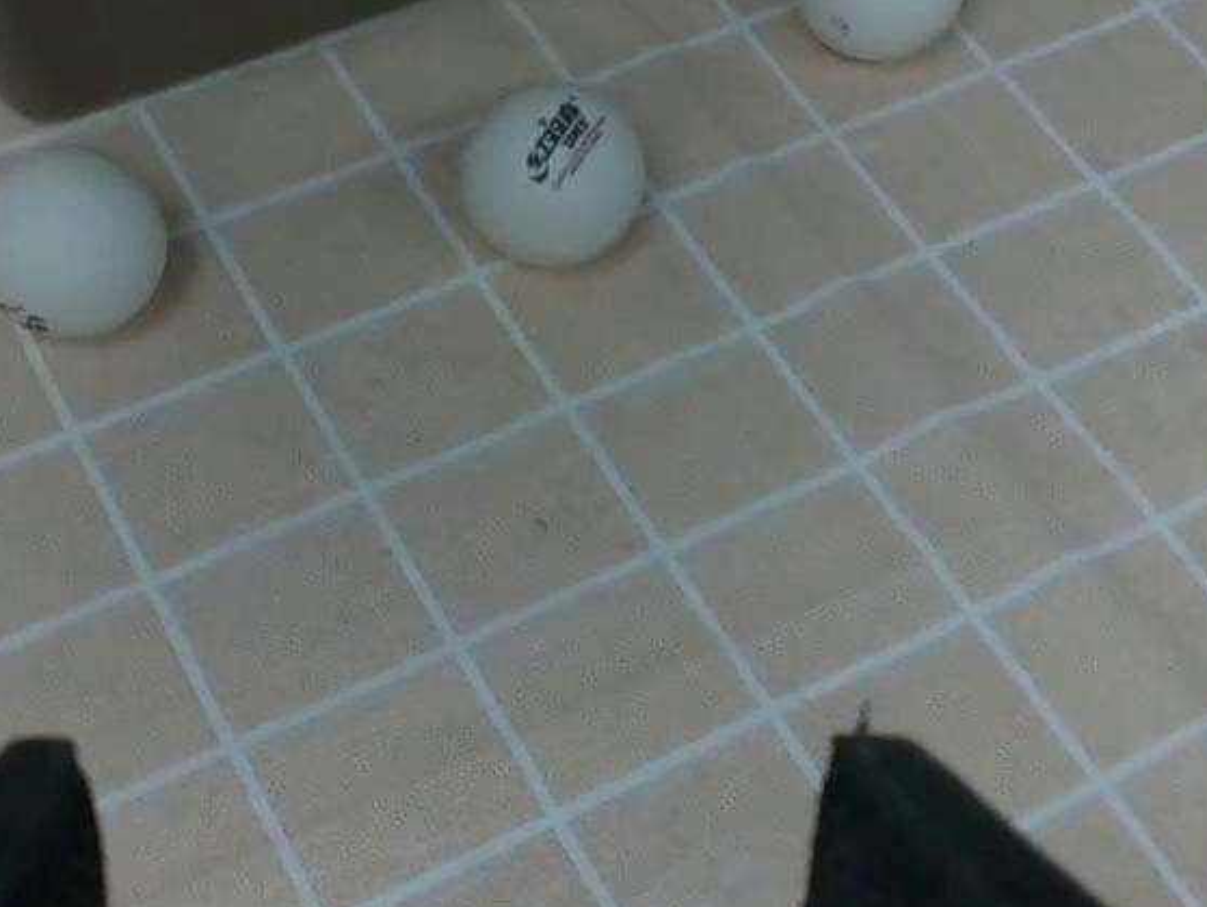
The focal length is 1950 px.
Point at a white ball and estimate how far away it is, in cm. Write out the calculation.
Location: (65, 213)
Edges: (2, 309), (133, 177)
Size in the image = √((133 − 2)² + (309 − 177)²) = 186 px
Physical size ≈ 3.8 cm
Distance from the camera = focal length × physical size / size in the image = 1950 × 3.8 / 186 = 39.8 cm
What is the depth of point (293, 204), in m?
0.441
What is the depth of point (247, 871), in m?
0.354
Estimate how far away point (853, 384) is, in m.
0.422
